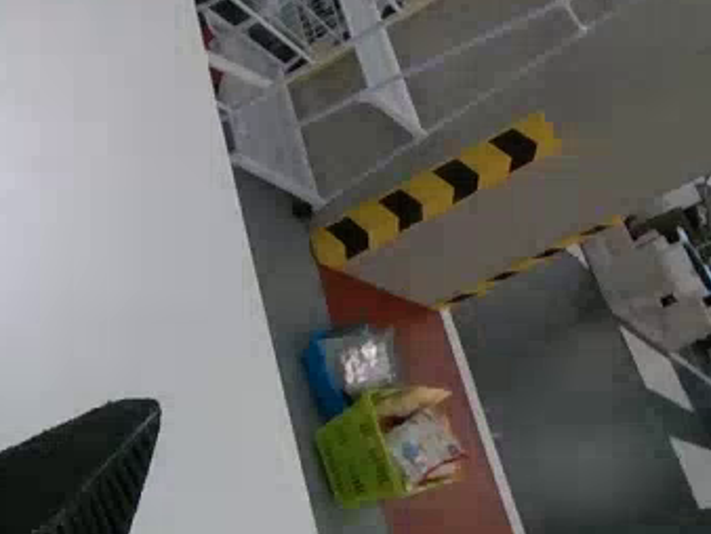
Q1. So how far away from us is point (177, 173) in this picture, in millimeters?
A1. approx. 544 millimeters

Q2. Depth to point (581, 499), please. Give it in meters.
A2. approx. 3.699 meters

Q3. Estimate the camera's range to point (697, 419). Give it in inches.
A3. approx. 296.3 inches

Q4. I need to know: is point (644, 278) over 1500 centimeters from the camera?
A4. no

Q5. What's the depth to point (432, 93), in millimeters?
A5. approx. 2437 millimeters

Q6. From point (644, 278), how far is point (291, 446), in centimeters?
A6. approx. 665.2 centimeters

